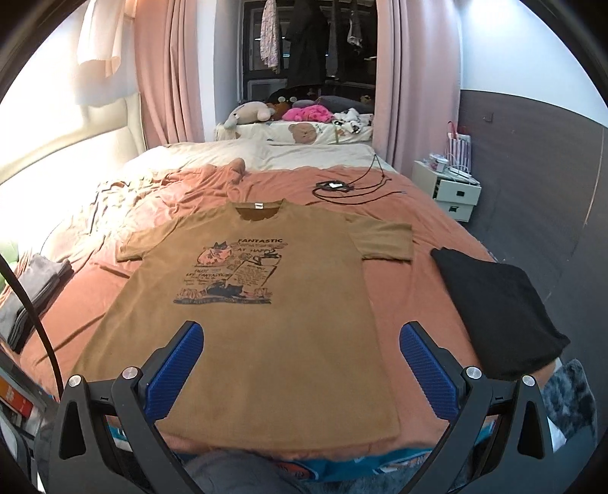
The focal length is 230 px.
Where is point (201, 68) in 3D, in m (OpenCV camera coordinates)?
(-0.770, -1.424, 1.280)

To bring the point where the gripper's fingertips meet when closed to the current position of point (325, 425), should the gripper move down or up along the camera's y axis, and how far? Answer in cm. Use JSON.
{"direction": "down", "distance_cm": 17.8}

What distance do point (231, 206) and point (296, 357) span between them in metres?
0.575

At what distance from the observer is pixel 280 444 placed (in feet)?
0.711

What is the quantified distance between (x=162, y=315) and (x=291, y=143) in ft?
5.317

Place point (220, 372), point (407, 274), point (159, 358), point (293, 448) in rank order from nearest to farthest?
1. point (159, 358)
2. point (293, 448)
3. point (220, 372)
4. point (407, 274)

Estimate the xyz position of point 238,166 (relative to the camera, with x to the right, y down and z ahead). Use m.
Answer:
(-0.288, -0.395, 0.990)

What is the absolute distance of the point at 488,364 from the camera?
252 millimetres

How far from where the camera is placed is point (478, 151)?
1.282 m

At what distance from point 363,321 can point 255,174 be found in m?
0.865

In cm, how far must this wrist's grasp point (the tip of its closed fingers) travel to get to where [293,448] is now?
21.6

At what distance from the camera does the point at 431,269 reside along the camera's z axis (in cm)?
49.0

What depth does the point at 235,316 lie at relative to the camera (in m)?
0.384

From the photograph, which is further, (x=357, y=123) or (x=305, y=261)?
(x=357, y=123)

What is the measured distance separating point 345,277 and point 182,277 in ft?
1.136

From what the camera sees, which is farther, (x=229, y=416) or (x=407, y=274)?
(x=407, y=274)

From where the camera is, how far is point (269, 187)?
0.866 metres

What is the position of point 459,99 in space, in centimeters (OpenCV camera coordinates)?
(127.9, -125.5, 129.1)

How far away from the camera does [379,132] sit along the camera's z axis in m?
1.506

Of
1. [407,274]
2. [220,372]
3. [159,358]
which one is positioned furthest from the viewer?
[407,274]

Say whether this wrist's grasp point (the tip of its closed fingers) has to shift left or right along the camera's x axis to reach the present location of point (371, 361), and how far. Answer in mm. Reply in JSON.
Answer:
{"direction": "right", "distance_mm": 101}

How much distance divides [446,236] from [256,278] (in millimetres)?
557

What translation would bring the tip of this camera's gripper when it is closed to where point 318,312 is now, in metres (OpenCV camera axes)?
(0.027, 0.063, 0.269)

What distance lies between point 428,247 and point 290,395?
499mm

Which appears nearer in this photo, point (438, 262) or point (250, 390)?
point (250, 390)

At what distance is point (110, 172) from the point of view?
3.758 feet

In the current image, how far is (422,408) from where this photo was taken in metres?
0.246
